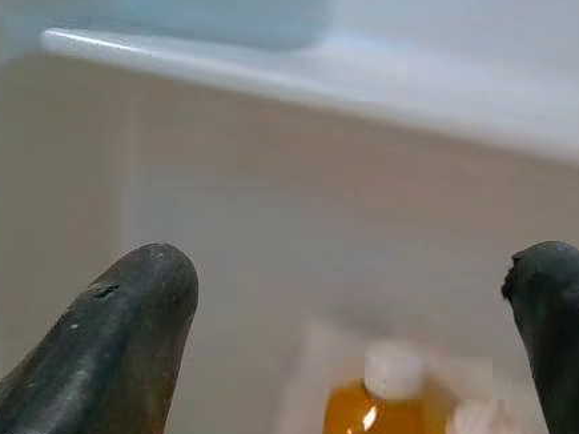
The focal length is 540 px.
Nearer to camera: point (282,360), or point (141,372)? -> Point (141,372).
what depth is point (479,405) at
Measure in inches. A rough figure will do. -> 10 inches.
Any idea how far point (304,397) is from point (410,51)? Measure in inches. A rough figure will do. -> 7 inches.
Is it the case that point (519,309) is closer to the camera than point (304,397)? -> Yes.
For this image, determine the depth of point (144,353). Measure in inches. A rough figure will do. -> 3 inches.
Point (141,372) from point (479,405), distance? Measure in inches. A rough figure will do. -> 9 inches.
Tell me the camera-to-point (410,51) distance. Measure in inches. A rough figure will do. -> 8 inches.
